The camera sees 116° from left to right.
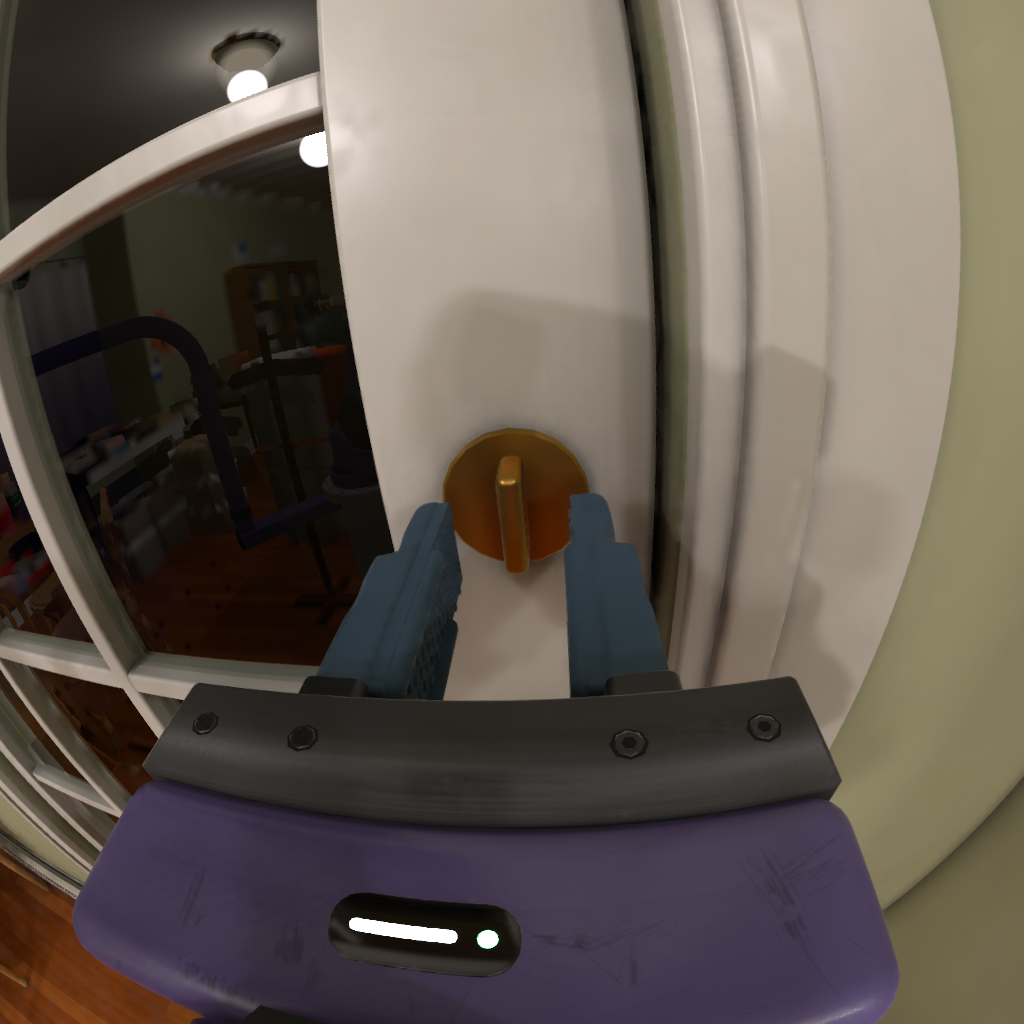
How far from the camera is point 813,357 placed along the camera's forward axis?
0.11 m

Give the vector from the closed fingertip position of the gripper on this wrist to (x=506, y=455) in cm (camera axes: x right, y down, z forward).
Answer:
(-0.2, -2.7, 1.4)

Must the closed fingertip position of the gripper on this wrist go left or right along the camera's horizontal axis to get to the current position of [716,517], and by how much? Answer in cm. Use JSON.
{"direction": "right", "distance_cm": 5.9}

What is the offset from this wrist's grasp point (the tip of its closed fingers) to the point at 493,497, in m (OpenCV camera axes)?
(-0.007, -0.013, 0.022)

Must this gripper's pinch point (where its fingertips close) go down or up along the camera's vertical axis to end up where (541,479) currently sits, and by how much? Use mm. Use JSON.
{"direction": "up", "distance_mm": 19}

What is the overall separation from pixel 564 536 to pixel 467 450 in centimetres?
4.6

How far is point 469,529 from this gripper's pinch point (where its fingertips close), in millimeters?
32

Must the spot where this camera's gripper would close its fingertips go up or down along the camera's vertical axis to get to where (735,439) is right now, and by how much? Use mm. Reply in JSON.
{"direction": "up", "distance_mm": 28}

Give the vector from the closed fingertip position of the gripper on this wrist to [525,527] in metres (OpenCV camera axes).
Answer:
(0.004, -0.003, 0.006)

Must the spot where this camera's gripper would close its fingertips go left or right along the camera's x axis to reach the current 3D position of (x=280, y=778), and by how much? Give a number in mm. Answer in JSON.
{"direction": "left", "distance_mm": 30}

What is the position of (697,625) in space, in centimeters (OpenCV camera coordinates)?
(6.1, 3.8, 15.7)

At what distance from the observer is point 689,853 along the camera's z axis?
41mm

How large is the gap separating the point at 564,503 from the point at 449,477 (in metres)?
0.04

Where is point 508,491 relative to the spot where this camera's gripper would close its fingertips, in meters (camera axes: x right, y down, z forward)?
(-0.002, -0.014, -0.002)

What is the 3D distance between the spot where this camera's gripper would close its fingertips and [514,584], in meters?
0.05

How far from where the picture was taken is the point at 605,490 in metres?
0.18

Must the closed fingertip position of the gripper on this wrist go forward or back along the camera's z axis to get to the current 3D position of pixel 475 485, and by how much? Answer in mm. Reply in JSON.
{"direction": "forward", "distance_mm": 20}

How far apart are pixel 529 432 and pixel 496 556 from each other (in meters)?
0.05

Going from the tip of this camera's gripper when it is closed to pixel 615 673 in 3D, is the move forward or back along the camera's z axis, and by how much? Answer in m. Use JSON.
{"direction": "back", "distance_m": 0.074}

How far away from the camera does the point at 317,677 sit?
0.272 feet
